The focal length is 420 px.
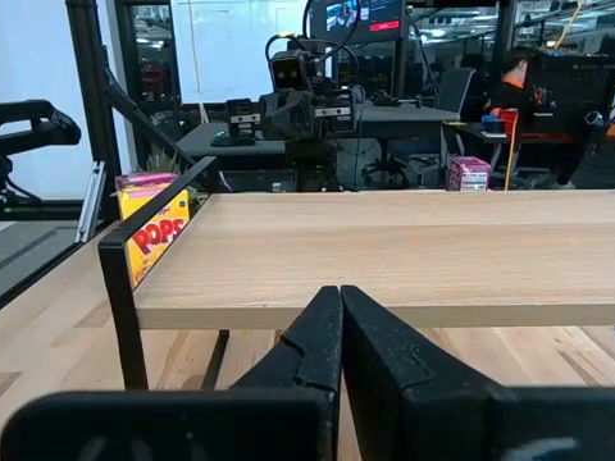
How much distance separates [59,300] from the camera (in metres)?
0.487

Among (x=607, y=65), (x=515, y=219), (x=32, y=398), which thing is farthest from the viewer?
(x=607, y=65)

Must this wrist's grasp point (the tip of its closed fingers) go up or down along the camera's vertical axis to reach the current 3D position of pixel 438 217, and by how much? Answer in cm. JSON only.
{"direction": "up", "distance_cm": 2.9}

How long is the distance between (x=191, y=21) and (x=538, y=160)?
8.356ft

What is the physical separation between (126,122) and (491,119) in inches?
98.54

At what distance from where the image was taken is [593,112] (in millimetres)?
2346

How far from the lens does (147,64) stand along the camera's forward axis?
11.159 feet

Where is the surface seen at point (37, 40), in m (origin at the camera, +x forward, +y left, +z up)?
(2.048, 1.346, 0.949)

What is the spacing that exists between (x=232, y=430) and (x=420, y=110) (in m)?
1.356

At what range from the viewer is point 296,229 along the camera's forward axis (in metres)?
0.280

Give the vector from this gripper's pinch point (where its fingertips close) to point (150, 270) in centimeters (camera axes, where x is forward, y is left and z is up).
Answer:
(10.5, 9.1, -0.2)

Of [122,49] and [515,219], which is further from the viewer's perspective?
[122,49]

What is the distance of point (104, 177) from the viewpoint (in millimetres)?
721

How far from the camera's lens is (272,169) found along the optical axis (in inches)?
44.49

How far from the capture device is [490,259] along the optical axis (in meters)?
0.229

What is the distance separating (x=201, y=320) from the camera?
0.595 ft

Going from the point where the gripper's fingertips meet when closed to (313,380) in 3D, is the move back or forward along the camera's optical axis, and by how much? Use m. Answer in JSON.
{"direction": "back", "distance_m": 0.049}

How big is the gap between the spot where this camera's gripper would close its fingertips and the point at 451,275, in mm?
120

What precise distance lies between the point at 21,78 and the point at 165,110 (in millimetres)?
1564

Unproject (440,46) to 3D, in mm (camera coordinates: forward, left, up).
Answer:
(3569, -1136, 1576)

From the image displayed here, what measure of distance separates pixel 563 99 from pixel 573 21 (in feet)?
6.011

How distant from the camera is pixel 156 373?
362mm

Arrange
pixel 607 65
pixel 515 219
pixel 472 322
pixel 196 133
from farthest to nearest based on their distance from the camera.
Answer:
pixel 607 65, pixel 196 133, pixel 515 219, pixel 472 322

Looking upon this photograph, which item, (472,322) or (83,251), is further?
(83,251)

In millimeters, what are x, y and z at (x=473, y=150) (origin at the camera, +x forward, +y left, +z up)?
(2779, -1104, 533)

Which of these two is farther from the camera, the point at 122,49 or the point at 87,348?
the point at 122,49

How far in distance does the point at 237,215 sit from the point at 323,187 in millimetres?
452
